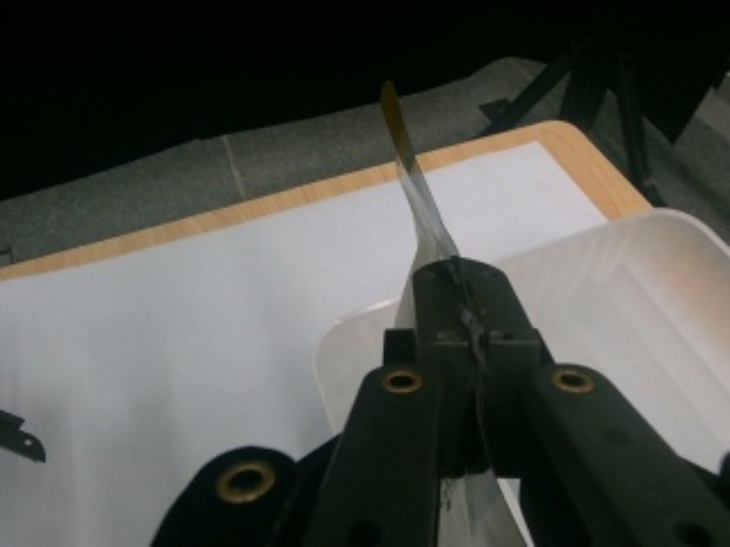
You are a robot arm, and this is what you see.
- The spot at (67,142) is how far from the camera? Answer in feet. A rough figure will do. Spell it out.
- four feet
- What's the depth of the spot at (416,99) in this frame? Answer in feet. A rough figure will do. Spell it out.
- five feet
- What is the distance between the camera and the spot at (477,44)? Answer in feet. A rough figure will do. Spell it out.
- four feet
